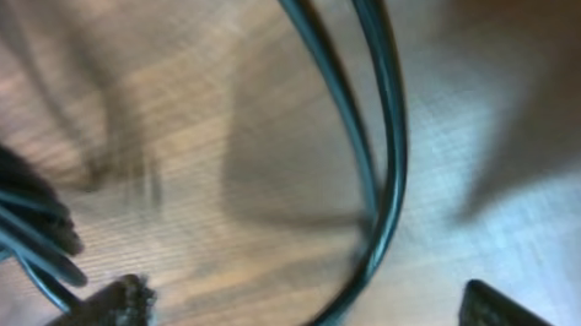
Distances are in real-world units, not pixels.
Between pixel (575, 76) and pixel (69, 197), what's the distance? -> approx. 17.4 cm
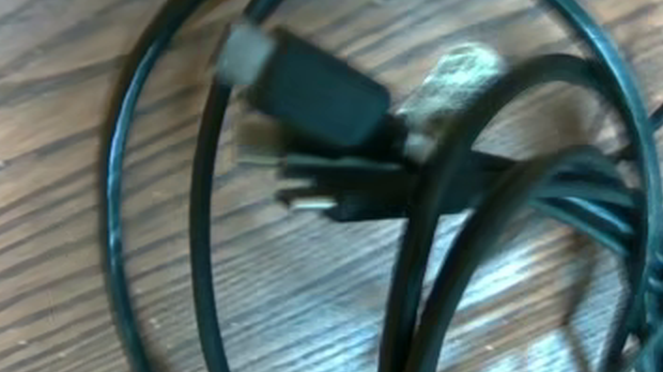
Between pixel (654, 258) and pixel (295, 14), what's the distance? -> approx. 11.1 cm
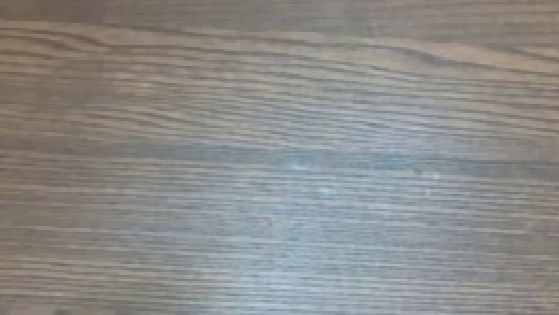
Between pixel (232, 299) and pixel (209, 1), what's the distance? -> approx. 17.4 cm
